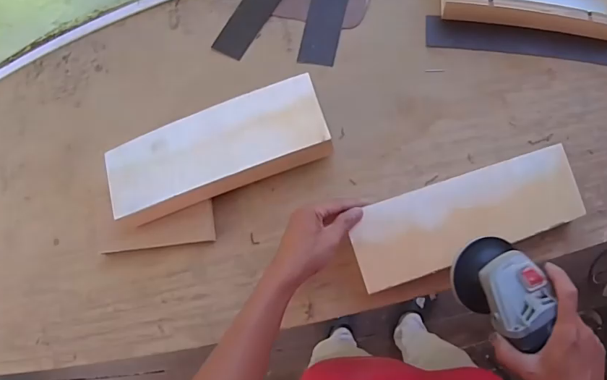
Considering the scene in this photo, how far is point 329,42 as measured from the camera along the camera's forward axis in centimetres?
61.2

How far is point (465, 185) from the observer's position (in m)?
0.502

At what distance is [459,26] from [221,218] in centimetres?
43.3

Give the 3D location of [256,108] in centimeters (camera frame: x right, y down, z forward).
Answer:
(-6.0, -10.1, 54.8)

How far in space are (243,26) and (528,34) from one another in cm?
42.5

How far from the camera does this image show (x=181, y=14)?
657 mm

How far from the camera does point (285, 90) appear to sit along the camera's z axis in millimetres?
547

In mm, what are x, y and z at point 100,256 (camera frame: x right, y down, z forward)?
(-309, 94, 613)

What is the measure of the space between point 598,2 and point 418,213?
45.2 cm

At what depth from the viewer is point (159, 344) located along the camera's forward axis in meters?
0.594

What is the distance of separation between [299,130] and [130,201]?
0.241 meters

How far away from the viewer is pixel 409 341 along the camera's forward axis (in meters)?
1.043

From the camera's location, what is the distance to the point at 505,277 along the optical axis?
0.382 m

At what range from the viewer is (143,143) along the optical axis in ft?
1.848

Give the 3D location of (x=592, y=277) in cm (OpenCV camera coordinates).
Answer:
(95.7, 29.1, 123.6)

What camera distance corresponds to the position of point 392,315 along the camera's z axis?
132.6 centimetres
